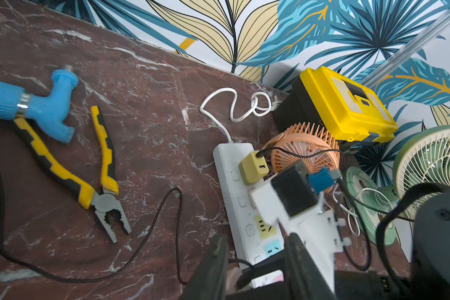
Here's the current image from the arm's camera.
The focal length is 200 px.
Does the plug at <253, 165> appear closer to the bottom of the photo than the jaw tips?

No

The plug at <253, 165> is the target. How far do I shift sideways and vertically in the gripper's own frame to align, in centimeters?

Left: 0.3 cm and down: 11.7 cm

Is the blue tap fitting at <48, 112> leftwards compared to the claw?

Yes

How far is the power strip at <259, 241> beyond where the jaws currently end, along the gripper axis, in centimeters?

14.3 cm

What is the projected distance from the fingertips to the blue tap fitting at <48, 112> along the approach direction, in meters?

0.160 m

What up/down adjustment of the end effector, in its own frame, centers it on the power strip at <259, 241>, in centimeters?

Down: 20.1 cm

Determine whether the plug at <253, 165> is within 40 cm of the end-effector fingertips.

Yes

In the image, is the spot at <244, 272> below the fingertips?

Yes

